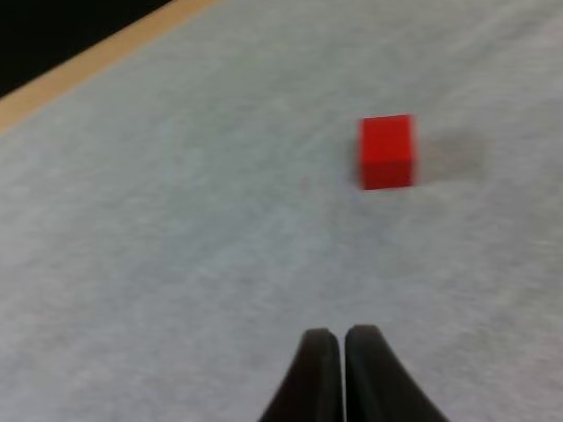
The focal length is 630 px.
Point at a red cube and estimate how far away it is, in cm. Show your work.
Position in the image: (385, 139)
Opposite edges: (385, 115), (388, 187)
Span in the image = sqrt((388 - 385)**2 + (187 - 115)**2) = 72 px
Real span ~ 5.2 cm
Depth = focal length * real span / span in the image = 630 * 5.2 / 72 = 45.5 cm
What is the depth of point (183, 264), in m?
0.457
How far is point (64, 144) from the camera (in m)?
0.538
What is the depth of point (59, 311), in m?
0.452
